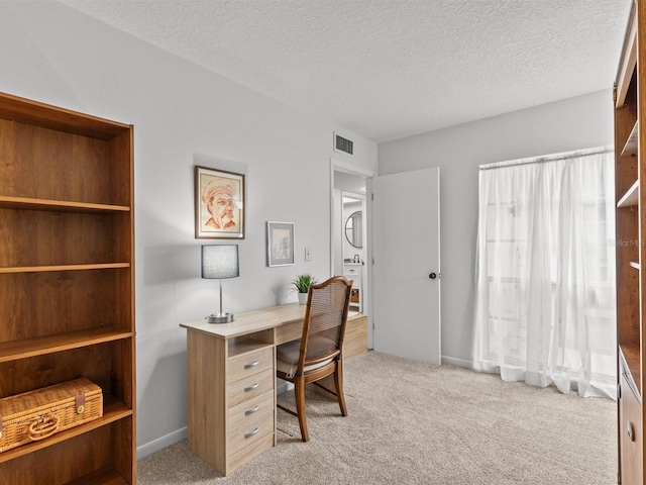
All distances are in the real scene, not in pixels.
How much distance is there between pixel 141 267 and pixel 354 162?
2627 millimetres

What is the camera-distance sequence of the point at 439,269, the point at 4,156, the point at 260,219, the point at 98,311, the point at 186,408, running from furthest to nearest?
the point at 439,269
the point at 260,219
the point at 186,408
the point at 98,311
the point at 4,156

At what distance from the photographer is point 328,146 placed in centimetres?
373

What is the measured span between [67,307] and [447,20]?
259 cm

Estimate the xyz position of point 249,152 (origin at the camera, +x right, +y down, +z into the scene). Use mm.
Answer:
(-597, -737, 2916)

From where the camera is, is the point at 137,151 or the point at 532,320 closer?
the point at 137,151

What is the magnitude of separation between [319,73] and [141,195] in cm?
153

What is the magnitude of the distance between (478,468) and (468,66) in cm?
263

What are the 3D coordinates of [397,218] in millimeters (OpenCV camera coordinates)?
(856, -274, 4125)

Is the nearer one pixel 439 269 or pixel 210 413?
pixel 210 413

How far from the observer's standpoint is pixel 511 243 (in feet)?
11.3

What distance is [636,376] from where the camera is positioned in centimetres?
132

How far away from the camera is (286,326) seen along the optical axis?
2.47 m

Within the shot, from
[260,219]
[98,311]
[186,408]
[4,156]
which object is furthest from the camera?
[260,219]

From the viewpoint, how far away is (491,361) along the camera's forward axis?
357 centimetres

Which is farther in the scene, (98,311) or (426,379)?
(426,379)

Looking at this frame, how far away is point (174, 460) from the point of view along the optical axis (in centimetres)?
216

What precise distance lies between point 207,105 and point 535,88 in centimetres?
264

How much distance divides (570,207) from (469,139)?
118 cm

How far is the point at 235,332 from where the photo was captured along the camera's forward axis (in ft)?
6.78

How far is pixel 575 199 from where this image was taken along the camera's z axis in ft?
10.1

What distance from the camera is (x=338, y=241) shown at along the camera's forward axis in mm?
6504

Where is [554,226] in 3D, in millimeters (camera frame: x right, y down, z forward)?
(2075, -140, 3201)
